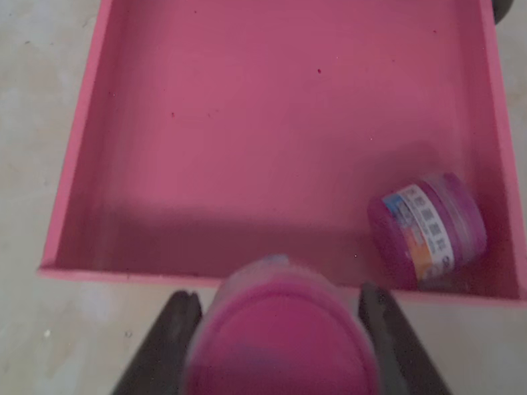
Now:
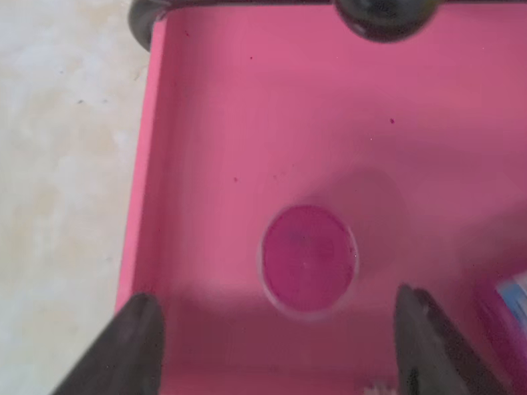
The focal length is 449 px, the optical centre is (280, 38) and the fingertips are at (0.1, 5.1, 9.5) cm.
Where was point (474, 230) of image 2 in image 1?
[370, 161]
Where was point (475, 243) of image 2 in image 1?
[370, 170]
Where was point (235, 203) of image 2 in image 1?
[171, 136]
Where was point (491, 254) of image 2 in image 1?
[382, 179]
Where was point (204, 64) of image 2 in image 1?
[152, 11]
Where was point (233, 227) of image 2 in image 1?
[168, 157]
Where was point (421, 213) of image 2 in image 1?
[329, 149]
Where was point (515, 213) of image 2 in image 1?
[406, 149]
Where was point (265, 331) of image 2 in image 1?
[187, 241]
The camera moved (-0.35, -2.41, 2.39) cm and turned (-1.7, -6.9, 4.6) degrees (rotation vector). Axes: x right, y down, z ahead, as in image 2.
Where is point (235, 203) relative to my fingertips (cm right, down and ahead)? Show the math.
Same point in image 1: (171, 136)
Lens distortion: small
Corrected for the turn = (171, 136) rotated by (1.7, 6.9, -4.6) degrees = (235, 126)
Parallax in y = 126 - 203 = -77 px
Pixels from centre = 126 - 38 = 88 px
Depth = (focal length * move down - pixels from centre * move ahead) / parallax = (449 * (-2.41) - 88 * 2.39) / (-77) = (-1082.09 - 210.32) / (-77) = -1292.41 / (-77) = 16.8 cm
Right of the camera: about -1.7 cm
Down from the camera: about 5.8 cm
Offset = (right, down, depth) - fingertips = (-1.7, 5.8, 16.8) - (0.1, 5.1, 9.5) = (-1.8, 0.7, 7.3) cm
Would closing now pinch that exact spot? no
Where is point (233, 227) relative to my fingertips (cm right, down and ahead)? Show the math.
Same point in image 1: (168, 157)
Lens distortion: small
Corrected for the turn = (168, 157) rotated by (1.7, 6.9, -4.6) degrees = (234, 147)
Parallax in y = 147 - 227 = -80 px
Pixels from centre = 147 - 38 = 109 px
Depth = (focal length * move down - pixels from centre * move ahead) / parallax = (449 * (-2.41) - 109 * 2.39) / (-80) = (-1082.09 - 260.51) / (-80) = -1342.6 / (-80) = 16.8 cm
Right of the camera: about -1.8 cm
Down from the camera: about 6.6 cm
Offset = (right, down, depth) - fingertips = (-1.8, 6.6, 16.8) - (0.1, 5.1, 9.5) = (-1.9, 1.5, 7.3) cm
Would closing now pinch that exact spot? no
